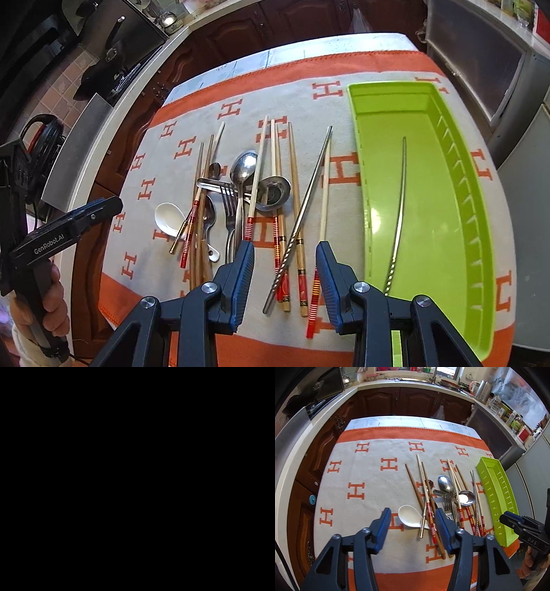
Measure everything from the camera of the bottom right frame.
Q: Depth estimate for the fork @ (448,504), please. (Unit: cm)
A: 24 centimeters.
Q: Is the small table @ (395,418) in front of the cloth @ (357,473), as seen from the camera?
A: No.
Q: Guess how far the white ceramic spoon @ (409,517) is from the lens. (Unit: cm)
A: 21 centimeters.
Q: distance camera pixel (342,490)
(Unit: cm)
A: 23 centimeters.
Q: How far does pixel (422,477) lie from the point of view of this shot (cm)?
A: 27 centimeters.
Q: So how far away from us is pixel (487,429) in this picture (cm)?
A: 66 centimeters.
